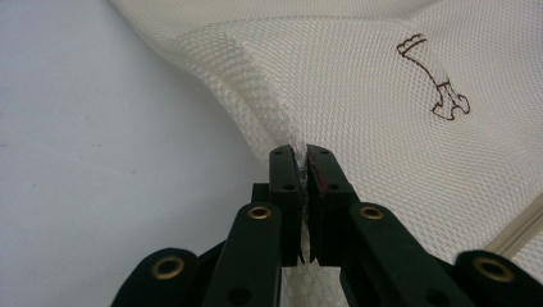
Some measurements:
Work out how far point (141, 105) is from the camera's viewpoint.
approximately 0.196 m
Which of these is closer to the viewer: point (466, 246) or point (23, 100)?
point (466, 246)
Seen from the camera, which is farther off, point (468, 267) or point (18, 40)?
point (18, 40)
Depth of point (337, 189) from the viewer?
approximately 0.081 m
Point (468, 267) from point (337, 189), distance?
approximately 0.034 m
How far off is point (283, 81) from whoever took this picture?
approximately 0.176 m
